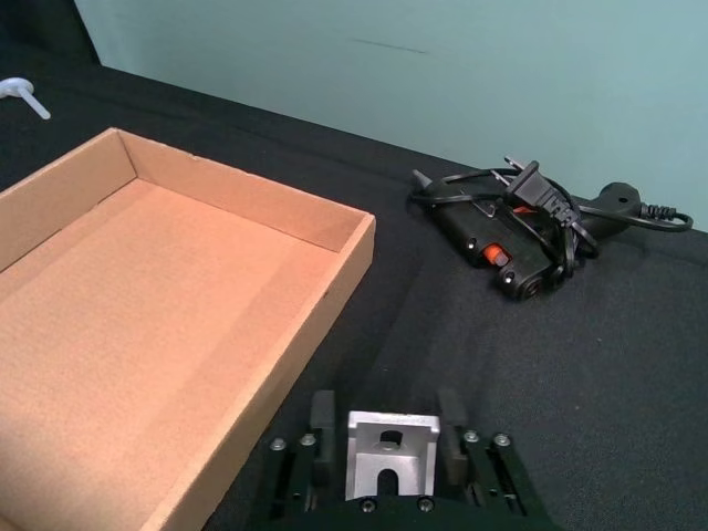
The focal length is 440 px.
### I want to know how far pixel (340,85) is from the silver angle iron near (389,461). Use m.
I'd say 0.639 meters.

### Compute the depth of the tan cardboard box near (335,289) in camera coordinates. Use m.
Approximately 0.225 meters.

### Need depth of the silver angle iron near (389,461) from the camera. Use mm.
Roughly 163 millimeters.

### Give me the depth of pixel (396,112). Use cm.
Close to 68.1 centimeters.

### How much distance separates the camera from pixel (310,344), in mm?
The depth is 218 millimeters.

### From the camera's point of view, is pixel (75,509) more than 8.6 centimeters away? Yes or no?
Yes

